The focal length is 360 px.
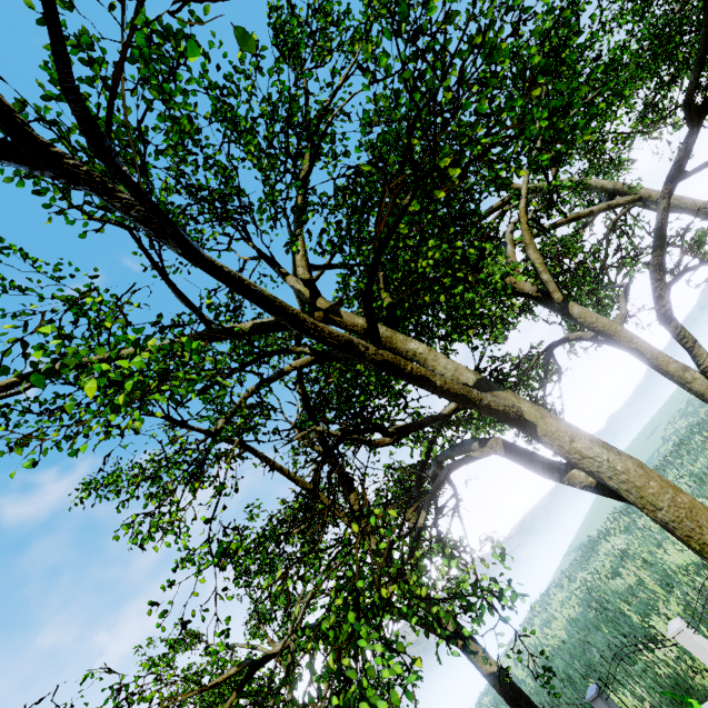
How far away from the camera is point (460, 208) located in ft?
25.6

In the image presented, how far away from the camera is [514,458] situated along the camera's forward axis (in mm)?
5895

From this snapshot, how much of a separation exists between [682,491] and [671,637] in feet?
24.9

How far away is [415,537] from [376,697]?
227 cm

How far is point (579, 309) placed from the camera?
28.5 ft

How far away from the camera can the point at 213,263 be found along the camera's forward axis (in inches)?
153

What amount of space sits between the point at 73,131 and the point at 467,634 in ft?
39.3

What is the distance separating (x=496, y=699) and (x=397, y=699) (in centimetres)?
3385

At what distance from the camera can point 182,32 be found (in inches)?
210

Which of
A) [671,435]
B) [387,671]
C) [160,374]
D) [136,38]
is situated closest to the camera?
[160,374]

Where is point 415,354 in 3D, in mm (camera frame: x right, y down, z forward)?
(1168, -3, 6807)

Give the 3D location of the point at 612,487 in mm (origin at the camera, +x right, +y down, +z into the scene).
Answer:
(3307, 1702, 4552)

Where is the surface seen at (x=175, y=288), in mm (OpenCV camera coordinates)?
(-3863, -1418, 7666)

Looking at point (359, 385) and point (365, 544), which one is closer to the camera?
point (365, 544)

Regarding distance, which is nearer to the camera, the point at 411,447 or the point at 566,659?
the point at 411,447

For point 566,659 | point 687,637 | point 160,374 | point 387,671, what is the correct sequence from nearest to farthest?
point 160,374 < point 387,671 < point 687,637 < point 566,659

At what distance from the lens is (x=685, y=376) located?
7.42 metres

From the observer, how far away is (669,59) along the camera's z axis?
861 inches

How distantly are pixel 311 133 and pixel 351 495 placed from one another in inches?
443

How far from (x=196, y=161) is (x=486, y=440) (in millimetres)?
8635

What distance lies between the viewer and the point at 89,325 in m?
8.25

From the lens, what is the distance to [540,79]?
5.06 m

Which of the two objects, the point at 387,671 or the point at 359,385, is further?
the point at 359,385
